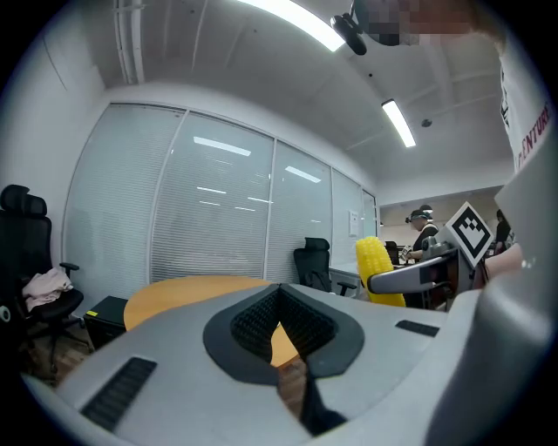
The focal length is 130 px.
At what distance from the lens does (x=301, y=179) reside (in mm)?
1661

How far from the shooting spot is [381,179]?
299.1cm

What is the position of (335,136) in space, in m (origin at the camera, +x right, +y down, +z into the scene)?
(1.158, -1.725, 2.283)

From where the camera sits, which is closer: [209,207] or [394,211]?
[209,207]

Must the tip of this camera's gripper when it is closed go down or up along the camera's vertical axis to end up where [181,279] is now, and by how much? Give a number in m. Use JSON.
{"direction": "down", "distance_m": 0.396}

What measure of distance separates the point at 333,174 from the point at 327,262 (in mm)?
1435

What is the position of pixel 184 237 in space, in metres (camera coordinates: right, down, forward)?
(-0.797, 0.141, 0.976)

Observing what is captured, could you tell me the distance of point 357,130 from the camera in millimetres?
2266

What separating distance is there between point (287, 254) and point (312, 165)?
4.280 ft

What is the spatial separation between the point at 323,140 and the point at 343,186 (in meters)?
0.90

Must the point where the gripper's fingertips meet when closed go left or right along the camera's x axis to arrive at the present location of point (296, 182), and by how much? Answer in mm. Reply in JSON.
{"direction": "right", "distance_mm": 215}

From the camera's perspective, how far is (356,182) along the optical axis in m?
2.44

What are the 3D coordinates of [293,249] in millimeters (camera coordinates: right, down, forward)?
(174, 332, 1490)

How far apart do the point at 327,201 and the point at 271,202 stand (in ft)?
3.08

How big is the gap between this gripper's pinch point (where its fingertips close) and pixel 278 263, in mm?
1332

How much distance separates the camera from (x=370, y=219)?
8.895 feet

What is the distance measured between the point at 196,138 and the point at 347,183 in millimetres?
2434

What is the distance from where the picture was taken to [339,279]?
1658 millimetres

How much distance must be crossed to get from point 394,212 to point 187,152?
4.93 metres

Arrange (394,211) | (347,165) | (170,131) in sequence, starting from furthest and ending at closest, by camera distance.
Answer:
1. (394,211)
2. (347,165)
3. (170,131)

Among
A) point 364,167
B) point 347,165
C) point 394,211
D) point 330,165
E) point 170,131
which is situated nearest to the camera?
point 170,131

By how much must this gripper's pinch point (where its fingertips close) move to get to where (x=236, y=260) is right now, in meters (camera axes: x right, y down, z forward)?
(-0.399, 0.325, 1.069)

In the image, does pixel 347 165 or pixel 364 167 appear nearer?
pixel 347 165

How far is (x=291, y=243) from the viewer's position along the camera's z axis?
4.880ft

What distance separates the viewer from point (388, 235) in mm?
3879

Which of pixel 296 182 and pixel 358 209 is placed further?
pixel 358 209

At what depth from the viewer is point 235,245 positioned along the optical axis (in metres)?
1.19
